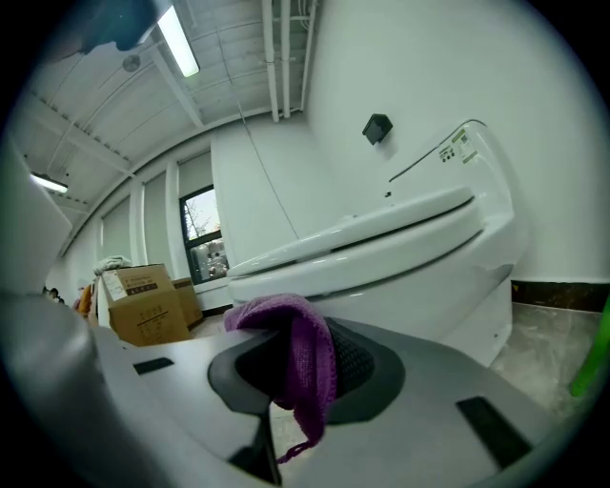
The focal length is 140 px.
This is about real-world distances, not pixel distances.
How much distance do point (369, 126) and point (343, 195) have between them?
925 mm

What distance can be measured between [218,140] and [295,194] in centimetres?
164.5

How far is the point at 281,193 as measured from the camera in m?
1.79

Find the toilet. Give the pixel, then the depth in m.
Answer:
[401, 256], 0.098 m

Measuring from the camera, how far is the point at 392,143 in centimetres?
72.5

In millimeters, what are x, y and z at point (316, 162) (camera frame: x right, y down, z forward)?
(137, -1152, 1852)

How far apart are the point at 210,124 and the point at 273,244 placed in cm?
216.9

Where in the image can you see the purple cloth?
[297,353]

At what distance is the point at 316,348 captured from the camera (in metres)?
0.08

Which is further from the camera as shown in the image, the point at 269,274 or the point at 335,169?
the point at 335,169

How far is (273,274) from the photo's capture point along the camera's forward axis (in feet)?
0.42

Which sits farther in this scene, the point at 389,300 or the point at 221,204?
the point at 221,204

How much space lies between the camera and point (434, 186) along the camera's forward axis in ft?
1.05

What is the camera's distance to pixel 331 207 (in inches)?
71.14

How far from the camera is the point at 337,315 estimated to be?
0.11 metres

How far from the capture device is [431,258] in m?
0.10

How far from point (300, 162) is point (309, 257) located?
208.1cm

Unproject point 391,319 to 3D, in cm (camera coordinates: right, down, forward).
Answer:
(7.8, 6.9, 11.3)

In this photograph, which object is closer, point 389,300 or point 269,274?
point 389,300
